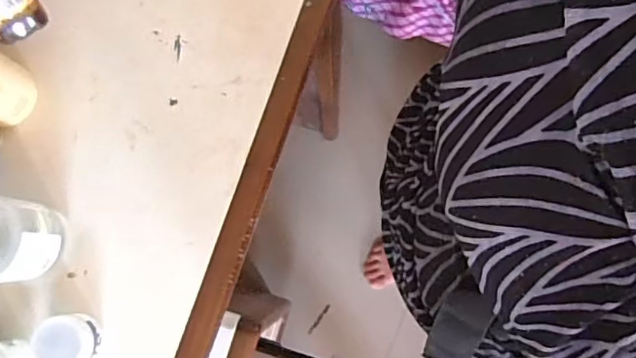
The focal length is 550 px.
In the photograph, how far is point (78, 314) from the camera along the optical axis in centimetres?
55.4

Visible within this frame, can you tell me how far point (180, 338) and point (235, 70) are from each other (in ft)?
0.943

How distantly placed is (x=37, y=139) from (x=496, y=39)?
0.517 m

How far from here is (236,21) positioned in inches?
23.81

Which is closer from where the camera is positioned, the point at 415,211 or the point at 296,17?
the point at 415,211

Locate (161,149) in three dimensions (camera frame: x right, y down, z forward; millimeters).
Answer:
(-167, -32, 587)

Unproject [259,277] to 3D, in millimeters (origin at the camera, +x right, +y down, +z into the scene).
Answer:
(-135, 230, 1267)

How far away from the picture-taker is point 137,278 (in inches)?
22.19

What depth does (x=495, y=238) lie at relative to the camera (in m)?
0.256

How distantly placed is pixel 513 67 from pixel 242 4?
0.437 metres

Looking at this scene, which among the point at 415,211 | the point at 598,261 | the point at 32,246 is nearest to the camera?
the point at 598,261

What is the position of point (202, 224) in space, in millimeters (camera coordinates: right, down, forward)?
(-120, 48, 570)

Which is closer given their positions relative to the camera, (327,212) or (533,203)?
(533,203)

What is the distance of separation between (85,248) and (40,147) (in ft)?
0.393

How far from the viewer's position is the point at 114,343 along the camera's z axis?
0.551 meters

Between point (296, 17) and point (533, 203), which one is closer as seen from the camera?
point (533, 203)

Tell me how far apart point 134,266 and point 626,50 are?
0.502 m

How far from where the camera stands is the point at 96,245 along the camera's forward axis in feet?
1.886

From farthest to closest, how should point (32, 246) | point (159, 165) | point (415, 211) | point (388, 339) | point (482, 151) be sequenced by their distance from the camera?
point (388, 339) → point (159, 165) → point (32, 246) → point (415, 211) → point (482, 151)

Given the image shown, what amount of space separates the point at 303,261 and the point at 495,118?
3.589 feet

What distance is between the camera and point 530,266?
0.803 feet

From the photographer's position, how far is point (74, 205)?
0.581 metres

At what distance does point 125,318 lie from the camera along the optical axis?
0.556m
